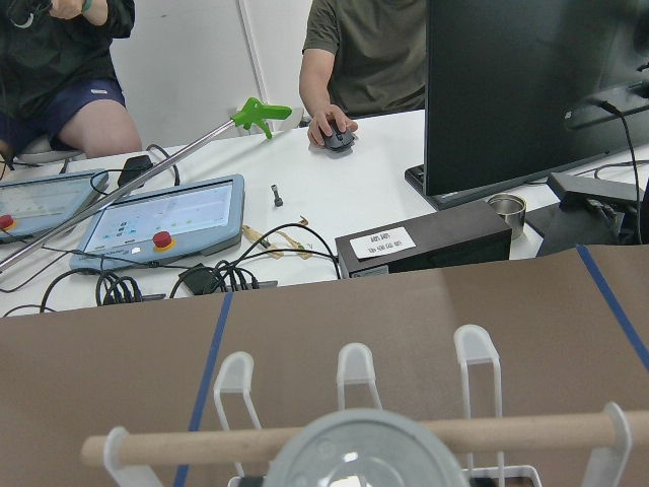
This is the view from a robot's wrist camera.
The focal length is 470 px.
Checking: how far is point (45,228) from my camera right now (cm)? Just the number. Answer: 91.4
Work out how far point (538,117) is from the camera's viewpoint. In cm, please. Just the number. Answer: 54.8
How much further away from here is point (246,83) than point (292,309) (cm)? Just the number. Answer: 182.3
In this image, is point (516,167) over 40 cm away from the camera? Answer: yes
If I'm looking through this camera, how far away is point (281,256) (cm)? Just the number. Answer: 76.5
